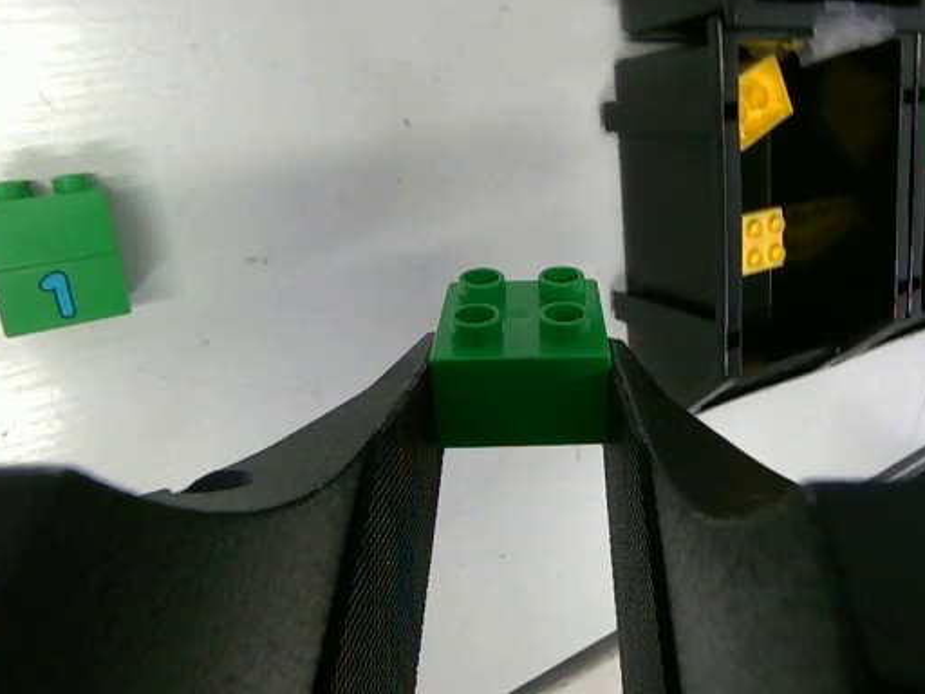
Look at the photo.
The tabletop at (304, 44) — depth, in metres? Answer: 0.254 m or so.
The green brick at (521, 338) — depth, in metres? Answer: 0.131 m or so.
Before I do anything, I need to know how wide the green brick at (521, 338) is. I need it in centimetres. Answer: Roughly 3.1 cm.
